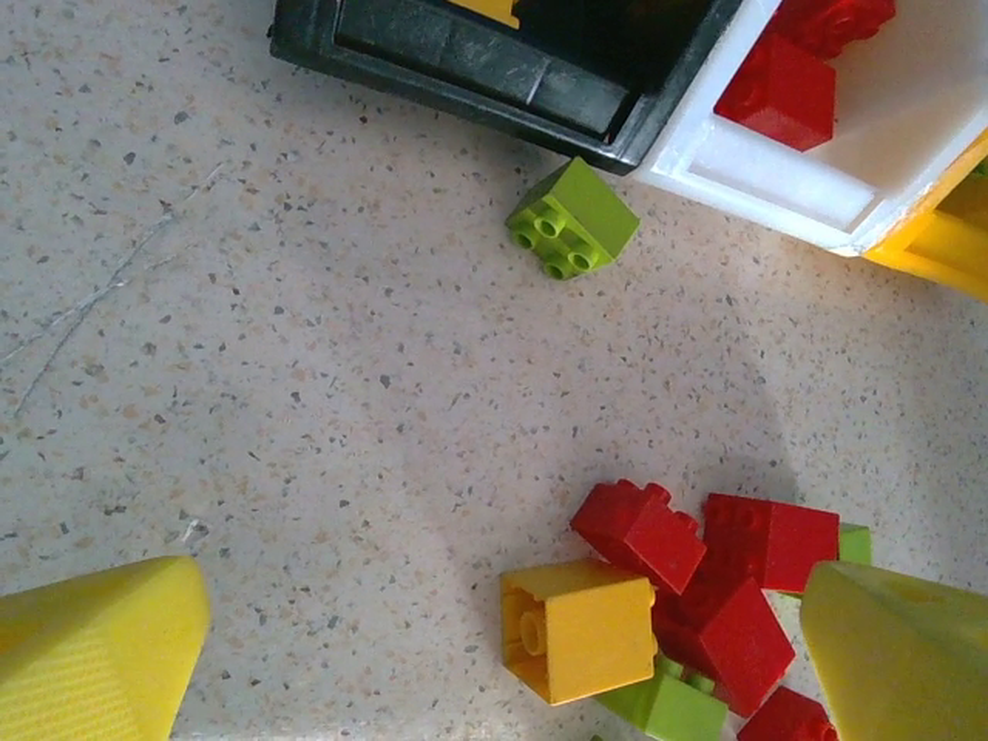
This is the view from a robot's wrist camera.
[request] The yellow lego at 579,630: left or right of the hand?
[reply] right
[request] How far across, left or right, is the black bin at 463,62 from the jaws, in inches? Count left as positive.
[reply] 0.5
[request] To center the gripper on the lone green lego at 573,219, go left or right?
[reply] right
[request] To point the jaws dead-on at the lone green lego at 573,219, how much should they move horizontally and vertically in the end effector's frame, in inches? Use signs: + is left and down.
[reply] (-0.9, -1.1)
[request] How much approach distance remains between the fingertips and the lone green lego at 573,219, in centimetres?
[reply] 12.5
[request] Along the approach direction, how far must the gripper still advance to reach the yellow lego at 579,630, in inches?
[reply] 2.3
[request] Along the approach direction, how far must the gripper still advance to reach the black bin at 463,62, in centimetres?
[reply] 12.6
